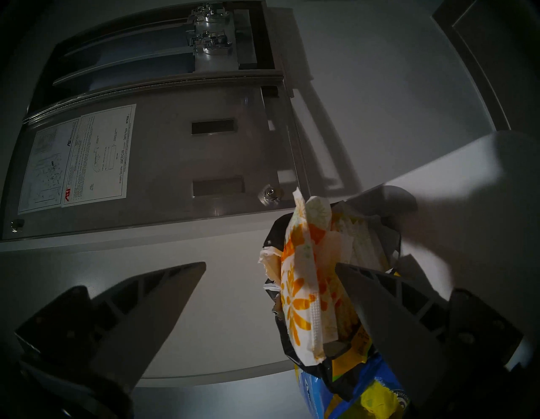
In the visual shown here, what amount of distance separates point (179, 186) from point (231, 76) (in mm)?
264

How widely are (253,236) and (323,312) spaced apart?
0.559 m

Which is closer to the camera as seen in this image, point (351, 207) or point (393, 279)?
point (393, 279)

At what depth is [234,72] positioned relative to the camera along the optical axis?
0.407 m

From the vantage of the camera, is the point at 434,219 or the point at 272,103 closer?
the point at 434,219

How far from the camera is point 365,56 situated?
0.518m

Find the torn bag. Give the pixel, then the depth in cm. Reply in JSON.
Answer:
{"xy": [350, 389], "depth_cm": 11.8}

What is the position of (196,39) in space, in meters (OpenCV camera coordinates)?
(-0.169, -0.395, 0.413)

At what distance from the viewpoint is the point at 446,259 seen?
13.0 cm

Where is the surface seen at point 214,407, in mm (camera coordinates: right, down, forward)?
(-209, 747, 647)

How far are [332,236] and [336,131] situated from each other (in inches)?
15.35

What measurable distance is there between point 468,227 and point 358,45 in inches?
25.84

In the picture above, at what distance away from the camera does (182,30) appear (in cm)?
46.1

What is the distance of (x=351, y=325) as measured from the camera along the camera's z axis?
0.455 ft

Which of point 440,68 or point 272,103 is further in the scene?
point 440,68

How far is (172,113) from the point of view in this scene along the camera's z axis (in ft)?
1.245

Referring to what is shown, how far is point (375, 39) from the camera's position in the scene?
21.19 inches

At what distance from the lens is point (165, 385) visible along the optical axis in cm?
55.3
